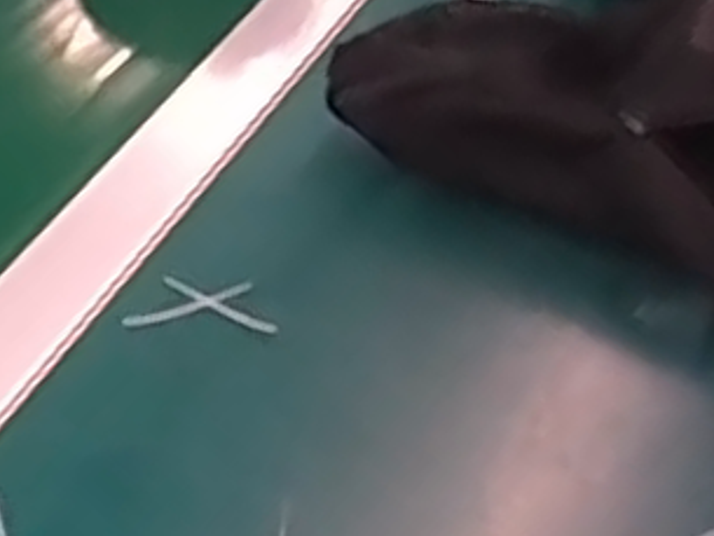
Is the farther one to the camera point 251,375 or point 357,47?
point 357,47

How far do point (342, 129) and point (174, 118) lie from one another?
0.271m

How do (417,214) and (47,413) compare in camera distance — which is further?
(417,214)

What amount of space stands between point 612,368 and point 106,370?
0.188 m

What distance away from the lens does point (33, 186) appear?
0.927 metres

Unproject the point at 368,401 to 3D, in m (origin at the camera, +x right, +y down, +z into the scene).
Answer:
(0.004, 0.047, 0.523)

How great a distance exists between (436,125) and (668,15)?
12.4cm

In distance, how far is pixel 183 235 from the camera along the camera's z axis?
55.9 centimetres

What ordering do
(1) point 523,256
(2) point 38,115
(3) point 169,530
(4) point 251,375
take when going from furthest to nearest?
(2) point 38,115 → (1) point 523,256 → (4) point 251,375 → (3) point 169,530

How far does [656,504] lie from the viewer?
490mm

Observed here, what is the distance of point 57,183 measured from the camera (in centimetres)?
92.7

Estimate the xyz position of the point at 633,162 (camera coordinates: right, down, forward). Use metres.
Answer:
(0.104, -0.040, 0.543)

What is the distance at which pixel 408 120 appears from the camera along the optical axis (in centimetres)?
57.8

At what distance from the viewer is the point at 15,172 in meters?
0.924

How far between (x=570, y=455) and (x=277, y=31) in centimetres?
38.2

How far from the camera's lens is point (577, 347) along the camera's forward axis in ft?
1.859

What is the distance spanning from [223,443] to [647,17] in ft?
0.868

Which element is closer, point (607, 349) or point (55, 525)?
point (55, 525)

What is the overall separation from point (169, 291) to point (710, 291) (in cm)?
20.6

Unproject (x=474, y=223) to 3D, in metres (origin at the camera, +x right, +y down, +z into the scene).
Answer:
(0.048, -0.018, 0.593)

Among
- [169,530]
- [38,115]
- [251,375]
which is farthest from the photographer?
[38,115]

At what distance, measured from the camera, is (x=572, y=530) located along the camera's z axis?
0.485 m

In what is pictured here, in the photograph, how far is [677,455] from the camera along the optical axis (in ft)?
1.672
